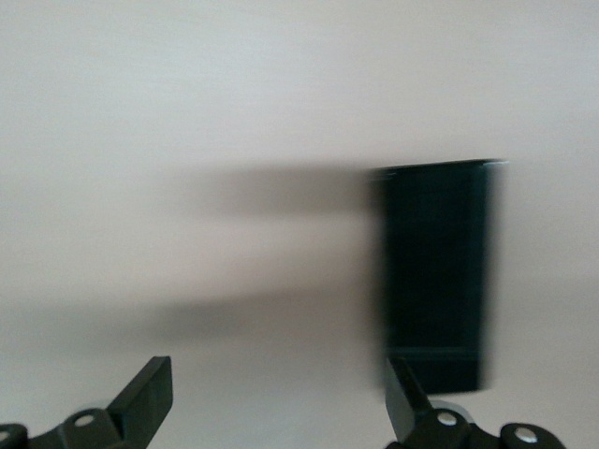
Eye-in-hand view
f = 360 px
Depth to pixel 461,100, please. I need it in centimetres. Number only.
20.7
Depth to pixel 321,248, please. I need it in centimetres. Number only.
22.8
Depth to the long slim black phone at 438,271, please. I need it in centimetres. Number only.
22.2
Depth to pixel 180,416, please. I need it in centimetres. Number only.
25.6
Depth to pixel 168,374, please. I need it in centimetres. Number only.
14.6
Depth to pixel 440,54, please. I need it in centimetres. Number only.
20.0
